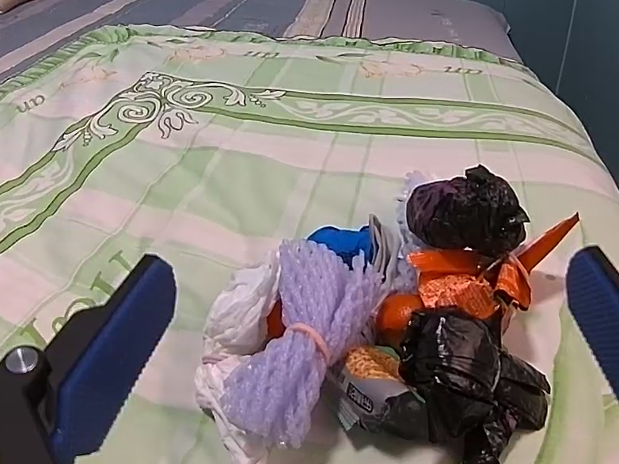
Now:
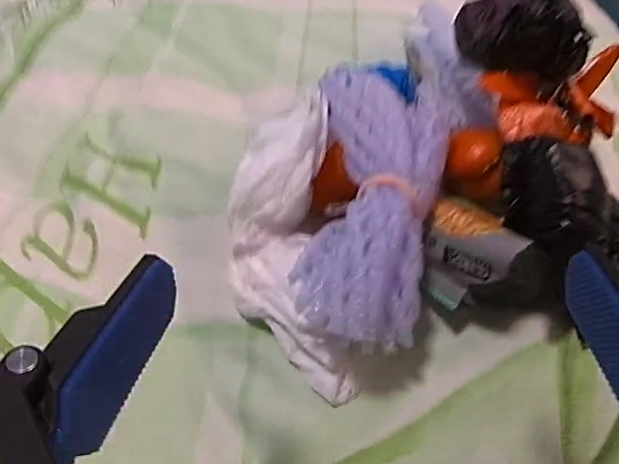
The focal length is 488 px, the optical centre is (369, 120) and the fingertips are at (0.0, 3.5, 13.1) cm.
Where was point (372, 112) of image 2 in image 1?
[307, 276]
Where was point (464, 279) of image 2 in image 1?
[358, 409]
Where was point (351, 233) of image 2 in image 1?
[264, 360]
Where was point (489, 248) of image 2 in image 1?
[375, 389]
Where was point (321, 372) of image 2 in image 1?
[240, 454]
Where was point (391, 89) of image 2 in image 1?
[332, 258]
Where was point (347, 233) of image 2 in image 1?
[262, 360]
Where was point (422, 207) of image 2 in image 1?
[334, 351]
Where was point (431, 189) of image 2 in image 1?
[348, 338]
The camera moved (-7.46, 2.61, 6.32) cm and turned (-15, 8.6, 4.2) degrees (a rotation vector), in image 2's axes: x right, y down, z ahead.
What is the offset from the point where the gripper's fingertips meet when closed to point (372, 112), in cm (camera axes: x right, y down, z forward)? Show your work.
Match in image 1: (307, 276)
Lens distortion: small
Without the rotation = (307, 276) rotated by (15, -8.6, -4.2) degrees = (242, 152)
Parallax in x = 242 - 372 = -130 px
Pixels from centre = 242 - 369 = -127 px
Depth = (focal length · move right - pixels from centre · move ahead) / parallax = (488 · (-7.46) - (-127) · 6.32) / (-130) = (-3640.48 - (-802.64)) / (-130) = -2837.84 / (-130) = 21.8 cm
Right of the camera = (x - centre x) · depth / focal length = (372 - 369) · 21.8 / 488 = 0.1 cm
Down from the camera = (y - centre y) · depth / focal length = (112 - 120) · 21.8 / 488 = -0.4 cm
From the fingertips = (right, down, depth) - fingertips = (0.1, -0.4, 21.8) - (0.0, 3.5, 13.1) = (0.1, -3.9, 8.7) cm
Between the fingers? no
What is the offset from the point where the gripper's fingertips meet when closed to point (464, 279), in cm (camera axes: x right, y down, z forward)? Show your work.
Match in image 1: (358, 409)
Lens distortion: large, but it mostly cancels out here
Without the rotation = (358, 409) rotated by (15, -8.6, -4.2) degrees = (304, 261)
Parallax in x = 304 - 464 = -160 px
Pixels from centre = 304 - 369 = -65 px
Depth = (focal length · move right - pixels from centre · move ahead) / parallax = (488 · (-7.46) - (-65) · 6.32) / (-160) = (-3640.48 - (-410.8)) / (-160) = -3229.68 / (-160) = 20.2 cm
Right of the camera ≈ 4.2 cm
Down from the camera ≈ 7.0 cm
From the fingertips = (right, down, depth) - fingertips = (4.2, 7.0, 20.2) - (0.0, 3.5, 13.1) = (4.2, 3.5, 7.1) cm
Between the fingers? no
